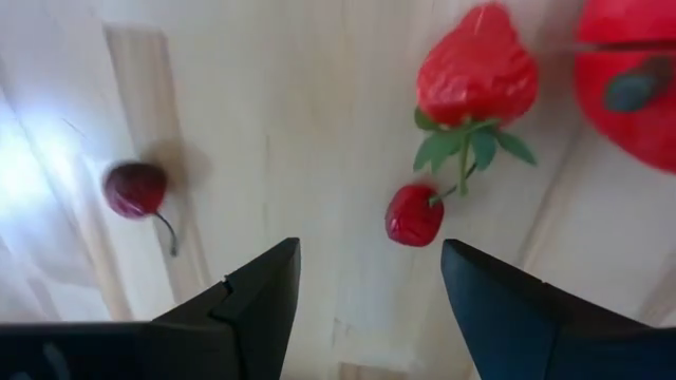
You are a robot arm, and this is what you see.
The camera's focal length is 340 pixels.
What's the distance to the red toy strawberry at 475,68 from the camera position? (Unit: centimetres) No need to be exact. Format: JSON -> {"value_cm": 9}
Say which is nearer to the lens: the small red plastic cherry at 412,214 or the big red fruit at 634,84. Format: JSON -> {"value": "big red fruit"}
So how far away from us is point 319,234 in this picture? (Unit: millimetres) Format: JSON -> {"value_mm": 151}
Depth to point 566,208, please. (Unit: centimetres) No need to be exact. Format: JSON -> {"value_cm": 13}
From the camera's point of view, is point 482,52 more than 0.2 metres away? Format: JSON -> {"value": false}
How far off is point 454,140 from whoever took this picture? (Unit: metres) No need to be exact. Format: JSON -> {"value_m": 0.09}
